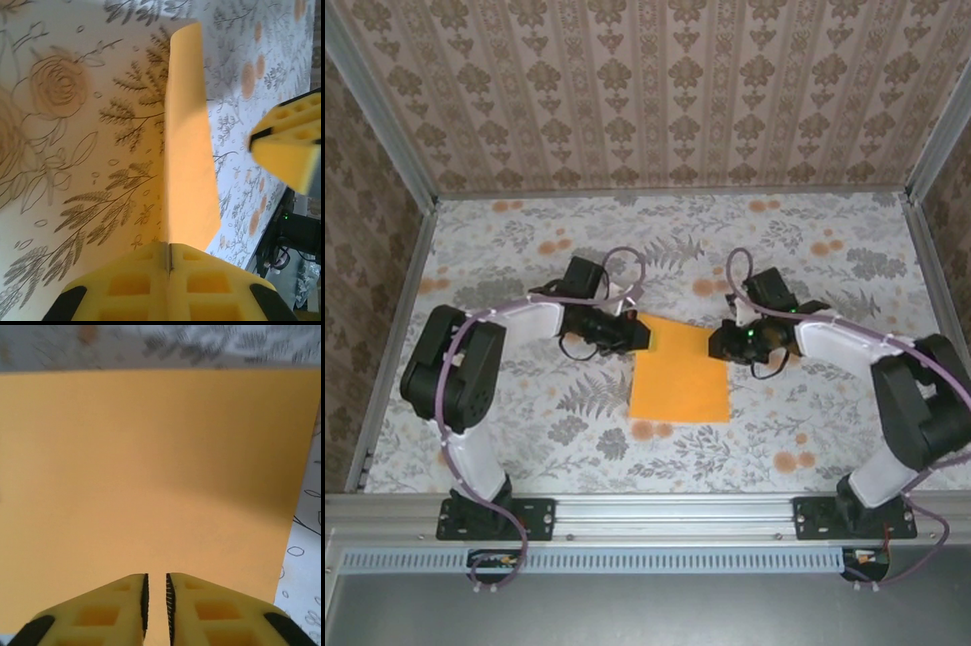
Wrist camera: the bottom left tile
What's the depth of point [287, 475] in this frame, in cm? Number only.
=> 10.8
how far is it point [293, 479] to the sheet seen at [140, 473]
(Unit: cm) Number only.
=> 6.8
What's the distance from my viewpoint to point [218, 450], in cm? Number only.
=> 11.7
distance camera the sheet seen at [140, 473]
(Unit: cm) Number only.
=> 12.8
